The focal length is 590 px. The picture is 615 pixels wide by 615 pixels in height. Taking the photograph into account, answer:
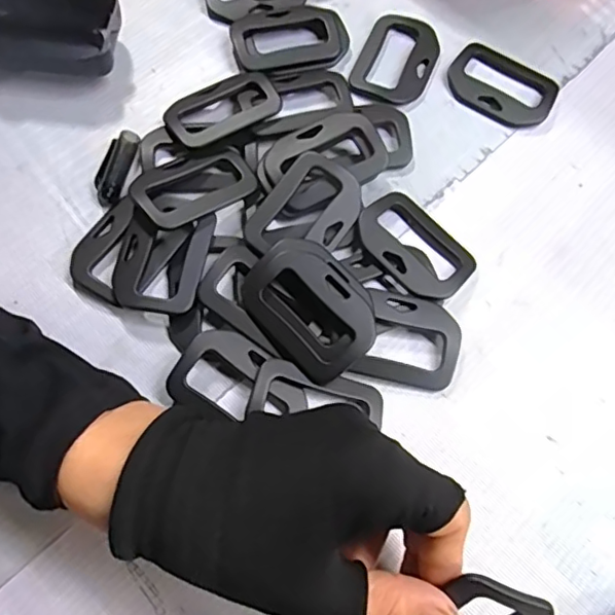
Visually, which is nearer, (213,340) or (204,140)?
(213,340)

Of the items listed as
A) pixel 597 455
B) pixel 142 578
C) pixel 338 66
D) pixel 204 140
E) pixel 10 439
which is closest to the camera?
pixel 10 439

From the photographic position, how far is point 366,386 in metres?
0.275

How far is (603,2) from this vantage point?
373mm

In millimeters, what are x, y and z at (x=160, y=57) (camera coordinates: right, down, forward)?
(-84, -144, 339)

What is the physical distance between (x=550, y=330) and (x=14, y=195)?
0.914 feet

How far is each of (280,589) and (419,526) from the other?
4.9 centimetres

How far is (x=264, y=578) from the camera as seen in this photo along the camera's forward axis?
186mm

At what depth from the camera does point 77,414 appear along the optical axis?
0.203 m

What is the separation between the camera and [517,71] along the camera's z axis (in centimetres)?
34.7

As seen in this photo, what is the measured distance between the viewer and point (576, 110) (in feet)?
1.113

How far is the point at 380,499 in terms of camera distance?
18.4 cm

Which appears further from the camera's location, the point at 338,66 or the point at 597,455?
the point at 338,66

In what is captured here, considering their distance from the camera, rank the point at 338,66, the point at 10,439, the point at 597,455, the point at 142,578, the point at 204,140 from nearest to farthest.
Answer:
the point at 10,439, the point at 142,578, the point at 597,455, the point at 204,140, the point at 338,66

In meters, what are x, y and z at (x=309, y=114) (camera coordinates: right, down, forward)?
(0.001, -0.104, 0.317)

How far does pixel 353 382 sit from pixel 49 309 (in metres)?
0.148

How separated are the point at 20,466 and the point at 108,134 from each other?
7.39 inches

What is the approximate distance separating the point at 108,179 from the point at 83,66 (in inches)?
2.87

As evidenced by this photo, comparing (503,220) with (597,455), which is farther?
(503,220)

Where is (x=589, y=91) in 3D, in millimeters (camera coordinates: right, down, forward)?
(166, -127, 346)

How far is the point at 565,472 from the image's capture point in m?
0.267

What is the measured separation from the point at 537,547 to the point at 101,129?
29.8 centimetres

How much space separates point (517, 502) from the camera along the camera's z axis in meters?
0.262
